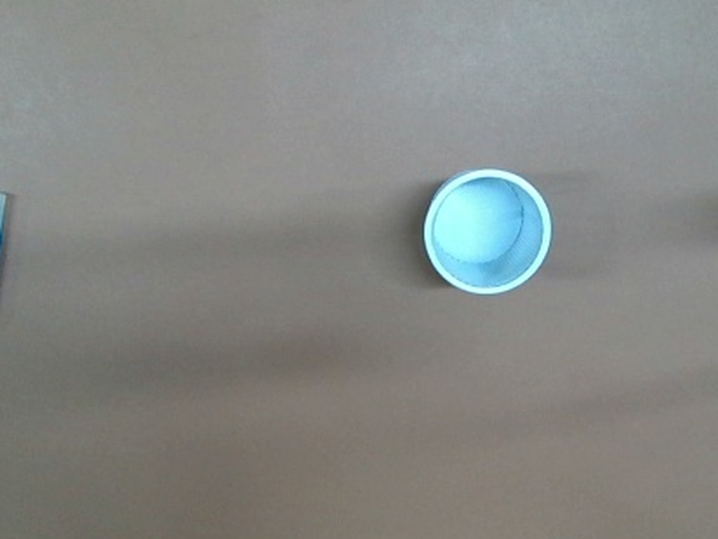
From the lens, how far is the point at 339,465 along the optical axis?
2.079 ft

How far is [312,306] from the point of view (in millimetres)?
603

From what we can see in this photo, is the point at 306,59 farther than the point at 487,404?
No

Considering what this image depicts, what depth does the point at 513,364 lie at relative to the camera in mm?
601

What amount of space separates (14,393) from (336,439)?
0.305 metres

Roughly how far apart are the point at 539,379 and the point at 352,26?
34.4 centimetres

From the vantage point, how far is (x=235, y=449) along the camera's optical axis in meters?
0.637

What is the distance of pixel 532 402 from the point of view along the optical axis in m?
0.607

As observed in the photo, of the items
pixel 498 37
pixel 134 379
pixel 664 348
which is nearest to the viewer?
pixel 498 37

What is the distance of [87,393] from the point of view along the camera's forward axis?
63.5cm

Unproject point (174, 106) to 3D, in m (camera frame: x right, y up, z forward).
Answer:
(-0.152, 0.134, 0.574)

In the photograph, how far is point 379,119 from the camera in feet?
1.853

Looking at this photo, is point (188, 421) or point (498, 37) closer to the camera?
point (498, 37)

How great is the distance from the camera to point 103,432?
0.643m

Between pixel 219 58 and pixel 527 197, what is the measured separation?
27.4 centimetres

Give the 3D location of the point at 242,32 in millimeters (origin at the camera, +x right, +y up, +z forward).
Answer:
(-93, 191, 558)

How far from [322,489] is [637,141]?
16.70 inches

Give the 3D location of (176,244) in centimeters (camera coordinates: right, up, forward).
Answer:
(-15.9, 2.1, 59.9)

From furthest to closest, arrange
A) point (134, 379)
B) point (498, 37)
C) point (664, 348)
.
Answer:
point (134, 379) > point (664, 348) > point (498, 37)

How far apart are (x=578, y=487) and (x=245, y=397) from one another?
12.85 inches

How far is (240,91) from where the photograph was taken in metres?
0.568

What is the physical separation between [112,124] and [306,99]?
0.543 feet

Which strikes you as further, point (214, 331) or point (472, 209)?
point (214, 331)
